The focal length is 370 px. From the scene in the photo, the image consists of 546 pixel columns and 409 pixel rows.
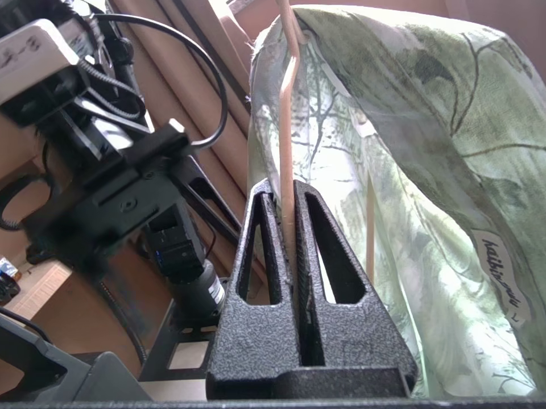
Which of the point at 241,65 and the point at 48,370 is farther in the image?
the point at 241,65

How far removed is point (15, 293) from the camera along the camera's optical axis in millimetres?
875

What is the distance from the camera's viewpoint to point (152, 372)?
0.545 metres

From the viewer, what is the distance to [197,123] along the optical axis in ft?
3.829

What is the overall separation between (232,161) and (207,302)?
0.672 metres

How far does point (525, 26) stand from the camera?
3.677 feet

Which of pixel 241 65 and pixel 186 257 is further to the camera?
pixel 241 65

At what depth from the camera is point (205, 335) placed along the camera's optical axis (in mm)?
600

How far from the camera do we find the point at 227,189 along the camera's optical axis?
125.9 cm

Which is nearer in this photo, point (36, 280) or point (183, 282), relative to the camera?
point (183, 282)

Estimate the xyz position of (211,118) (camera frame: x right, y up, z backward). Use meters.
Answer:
(-0.198, 0.273, -1.156)

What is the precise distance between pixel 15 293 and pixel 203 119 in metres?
0.704

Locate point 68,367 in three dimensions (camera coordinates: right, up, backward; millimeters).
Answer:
(-161, -129, -278)

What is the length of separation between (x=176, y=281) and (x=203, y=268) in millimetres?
48

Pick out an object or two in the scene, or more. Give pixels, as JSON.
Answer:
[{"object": "wire", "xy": [286, 113]}]

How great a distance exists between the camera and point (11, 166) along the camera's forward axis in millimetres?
1216

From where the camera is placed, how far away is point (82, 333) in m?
1.285

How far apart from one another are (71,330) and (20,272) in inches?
13.66
